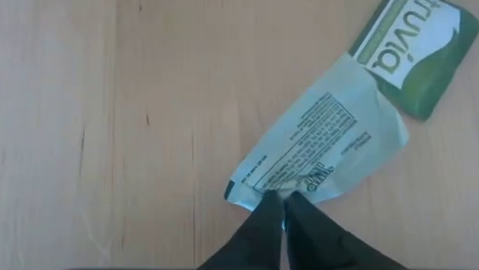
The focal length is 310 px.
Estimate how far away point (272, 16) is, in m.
0.105
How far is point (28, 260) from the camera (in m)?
0.093
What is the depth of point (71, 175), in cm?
9.6
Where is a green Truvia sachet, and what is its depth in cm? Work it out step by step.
Location: (413, 44)
Opposite edges: (370, 22), (454, 72)
Size in pixels = sqrt((454 - 370)**2 + (72 - 22)**2) = 98 px
Real size ~ 3.3 cm
Distance = focal length * real size / size in pixels = 310 * 3.3 / 98 = 10.4 cm
